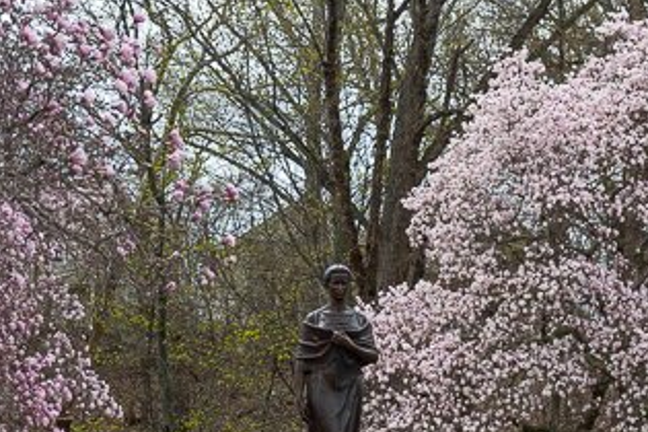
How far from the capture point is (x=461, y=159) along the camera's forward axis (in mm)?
23958

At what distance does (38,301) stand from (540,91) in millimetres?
9800

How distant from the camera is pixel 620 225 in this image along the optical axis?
76.7 feet

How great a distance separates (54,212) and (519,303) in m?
11.8

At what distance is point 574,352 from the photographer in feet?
75.1

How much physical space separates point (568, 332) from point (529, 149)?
8.58 ft

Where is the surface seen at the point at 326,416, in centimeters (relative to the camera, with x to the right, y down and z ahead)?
(2, 209, 1733)

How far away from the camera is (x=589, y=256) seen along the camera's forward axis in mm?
23325

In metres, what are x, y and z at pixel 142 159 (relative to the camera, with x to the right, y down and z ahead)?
(-2.13, -0.66, 20.10)

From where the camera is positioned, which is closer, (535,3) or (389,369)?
(389,369)

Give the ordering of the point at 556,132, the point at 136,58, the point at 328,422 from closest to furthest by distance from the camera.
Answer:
1. the point at 136,58
2. the point at 328,422
3. the point at 556,132

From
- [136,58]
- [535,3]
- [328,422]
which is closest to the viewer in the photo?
[136,58]

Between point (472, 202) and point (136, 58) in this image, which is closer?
point (136, 58)

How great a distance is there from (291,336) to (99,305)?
342 centimetres

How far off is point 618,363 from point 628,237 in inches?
79.8

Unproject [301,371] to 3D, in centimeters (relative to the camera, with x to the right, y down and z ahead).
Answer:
(-24, 163, 1751)

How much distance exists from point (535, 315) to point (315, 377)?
20.6ft

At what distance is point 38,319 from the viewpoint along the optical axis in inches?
634

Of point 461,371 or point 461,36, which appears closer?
point 461,371

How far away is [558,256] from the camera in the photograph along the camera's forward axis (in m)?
23.1

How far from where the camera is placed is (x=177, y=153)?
11.9 m

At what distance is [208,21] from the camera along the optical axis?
30478 millimetres

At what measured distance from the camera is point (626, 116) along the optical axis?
23006mm
